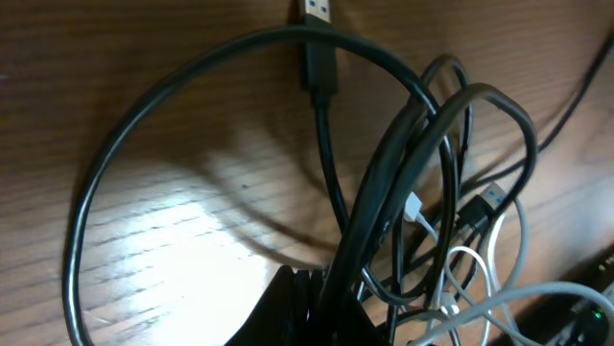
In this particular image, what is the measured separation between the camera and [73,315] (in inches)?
4.37

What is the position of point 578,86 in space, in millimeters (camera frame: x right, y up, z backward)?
(213, 68, -244)

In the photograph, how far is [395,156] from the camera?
0.079 m

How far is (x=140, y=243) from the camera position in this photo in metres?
0.116

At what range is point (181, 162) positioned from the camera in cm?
11.5

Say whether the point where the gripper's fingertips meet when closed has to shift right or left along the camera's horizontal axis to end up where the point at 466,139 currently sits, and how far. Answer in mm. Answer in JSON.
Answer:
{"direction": "right", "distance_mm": 97}

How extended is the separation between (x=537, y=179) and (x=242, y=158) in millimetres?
254

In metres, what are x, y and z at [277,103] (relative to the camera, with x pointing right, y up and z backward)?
(-0.013, 0.028, -0.127)

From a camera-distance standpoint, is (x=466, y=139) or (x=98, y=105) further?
(x=466, y=139)

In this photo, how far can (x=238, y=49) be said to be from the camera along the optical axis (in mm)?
110

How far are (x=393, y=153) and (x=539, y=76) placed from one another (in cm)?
20.2

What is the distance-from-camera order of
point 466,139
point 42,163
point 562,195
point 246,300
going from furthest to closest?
1. point 562,195
2. point 466,139
3. point 246,300
4. point 42,163

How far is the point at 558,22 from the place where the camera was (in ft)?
0.678

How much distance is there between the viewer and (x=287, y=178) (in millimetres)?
139

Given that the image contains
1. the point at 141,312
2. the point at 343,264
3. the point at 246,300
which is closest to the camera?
the point at 343,264

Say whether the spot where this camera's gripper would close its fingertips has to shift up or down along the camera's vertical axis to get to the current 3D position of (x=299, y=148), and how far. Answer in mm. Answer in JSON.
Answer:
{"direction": "up", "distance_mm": 45}

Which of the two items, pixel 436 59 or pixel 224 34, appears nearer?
pixel 224 34

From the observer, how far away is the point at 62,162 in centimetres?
9.7

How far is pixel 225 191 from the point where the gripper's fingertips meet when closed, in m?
0.053

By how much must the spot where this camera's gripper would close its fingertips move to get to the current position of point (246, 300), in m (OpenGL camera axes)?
(-0.029, -0.027, -0.053)

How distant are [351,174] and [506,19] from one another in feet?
0.433

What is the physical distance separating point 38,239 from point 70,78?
0.053 m

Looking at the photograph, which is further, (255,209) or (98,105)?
(255,209)

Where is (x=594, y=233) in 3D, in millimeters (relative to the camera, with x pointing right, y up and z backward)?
(339, -71, -367)

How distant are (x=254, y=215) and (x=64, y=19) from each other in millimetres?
91

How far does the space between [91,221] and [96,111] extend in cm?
3.8

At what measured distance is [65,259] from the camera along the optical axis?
0.106 m
